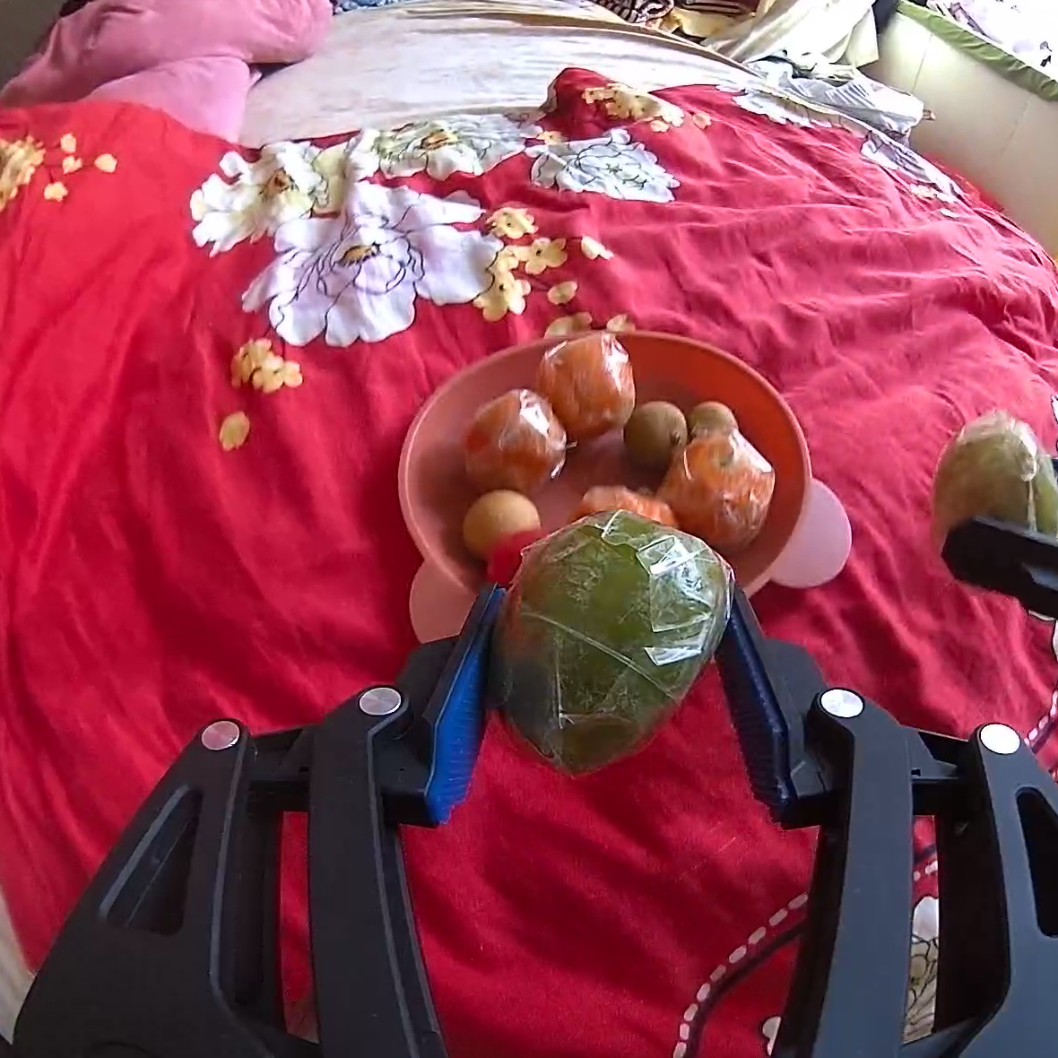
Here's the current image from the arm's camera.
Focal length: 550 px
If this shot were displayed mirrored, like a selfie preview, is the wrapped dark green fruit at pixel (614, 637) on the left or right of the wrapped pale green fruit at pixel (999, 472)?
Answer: right
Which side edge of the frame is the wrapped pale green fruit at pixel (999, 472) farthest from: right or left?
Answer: left
